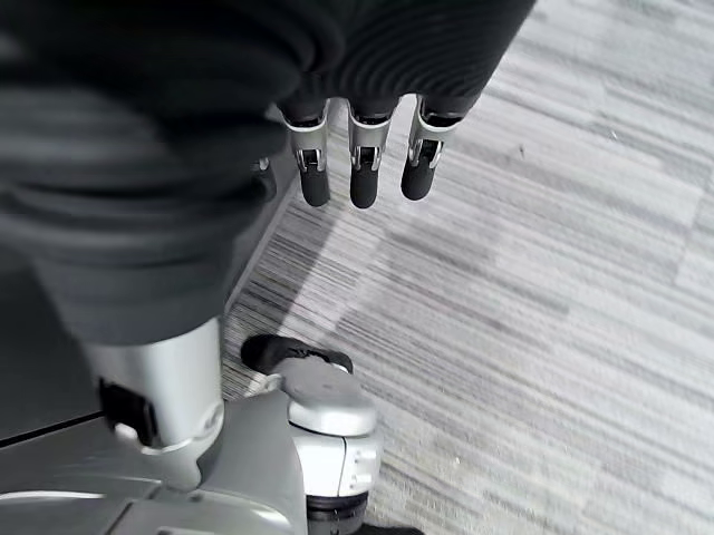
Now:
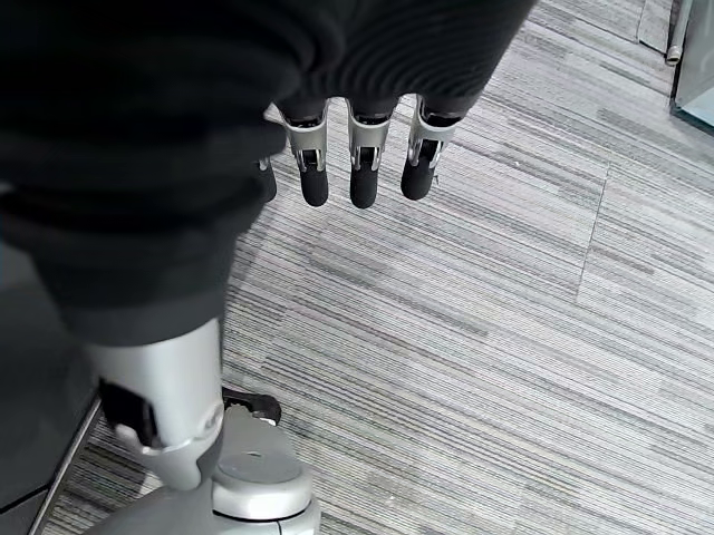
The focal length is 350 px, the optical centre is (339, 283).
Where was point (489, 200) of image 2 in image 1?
[579, 172]
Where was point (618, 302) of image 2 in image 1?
out of view
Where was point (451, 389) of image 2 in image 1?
[524, 363]
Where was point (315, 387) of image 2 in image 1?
[385, 349]
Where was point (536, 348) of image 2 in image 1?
[623, 329]
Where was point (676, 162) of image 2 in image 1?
out of view
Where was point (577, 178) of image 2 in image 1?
[683, 152]
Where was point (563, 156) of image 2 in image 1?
[668, 126]
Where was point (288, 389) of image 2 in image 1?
[360, 349]
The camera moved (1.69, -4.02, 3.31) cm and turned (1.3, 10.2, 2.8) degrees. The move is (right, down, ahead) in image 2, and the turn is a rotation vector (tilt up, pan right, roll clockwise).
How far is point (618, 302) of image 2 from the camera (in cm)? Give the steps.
Same point in image 1: out of view, so can't triangulate
Depth by eye ~ 59.4 cm
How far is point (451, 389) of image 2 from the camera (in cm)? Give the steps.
Same point in image 1: (524, 363)
Lens distortion: small
Corrected for the turn = (524, 363) rotated by (-1.3, -10.2, -2.8) degrees = (455, 358)
Disparity in y = 358 - 389 = -31 px
Pixels from centre = 358 - 283 = 75 px
Depth = (focal length * move down - pixels from centre * move ahead) / disparity = (350 * (-4.02) - 75 * 3.31) / (-31) = (-1407 - 248.25) / (-31) = -1655.25 / (-31) = 53.4 cm
